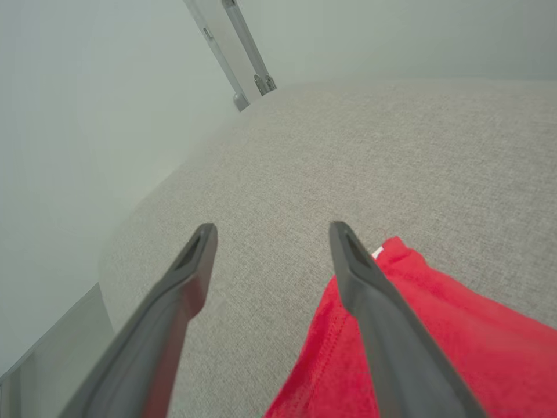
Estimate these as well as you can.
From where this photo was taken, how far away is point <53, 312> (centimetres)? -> 73.5 centimetres
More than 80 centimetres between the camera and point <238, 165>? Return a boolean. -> false
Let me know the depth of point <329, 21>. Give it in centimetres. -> 67.4 centimetres
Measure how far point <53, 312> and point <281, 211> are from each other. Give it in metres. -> 0.814 metres
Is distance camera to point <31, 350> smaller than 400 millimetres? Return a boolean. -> false
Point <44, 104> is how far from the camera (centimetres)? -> 56.8 centimetres
